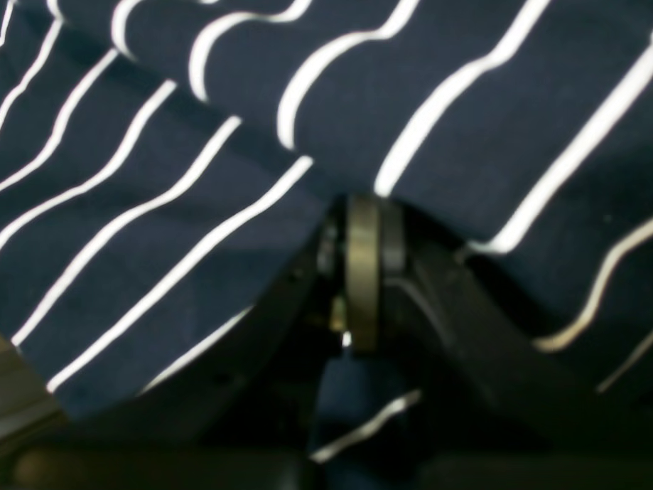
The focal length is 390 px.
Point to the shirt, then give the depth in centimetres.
483,94, 8.8 cm
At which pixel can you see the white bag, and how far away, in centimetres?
Not visible.
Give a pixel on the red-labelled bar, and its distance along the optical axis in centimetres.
No red-labelled bar in this image.
